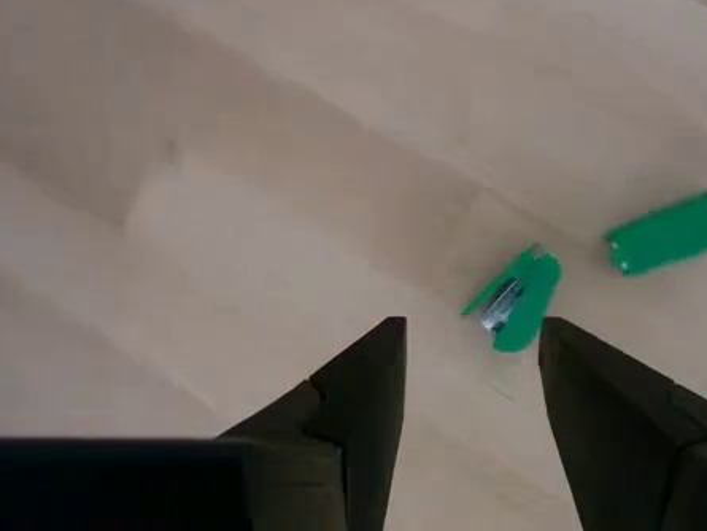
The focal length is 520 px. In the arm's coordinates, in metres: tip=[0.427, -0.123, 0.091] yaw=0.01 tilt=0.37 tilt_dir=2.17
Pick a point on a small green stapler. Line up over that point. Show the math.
Small green stapler: pixel (515, 296)
Spot straight below the gripper: (500, 291)
Offset right in the picture ≈ 0.006 m
Offset up in the picture ≈ -0.002 m
Picture right, in the arm's axes = (cos(yaw), sin(yaw)) = (cos(0.01), sin(0.01)) = (1.000, 0.010)
Picture up, in the arm's axes = (-sin(yaw), cos(yaw)) = (-0.010, 1.000)
Move = offset right × picture right + offset up × picture up = 0.006 × (1.000, 0.010) + (-0.002) × (-0.010, 1.000) = (0.006, -0.002) m
New position = tip + move = (0.427, -0.123) + (0.006, -0.002) = (0.433, -0.125) m
Distance to move = √(0.006² + (-0.002)²) = 0.006 m
Already lined up (within 0.02 m)? 0.006 < 0.02, so yes
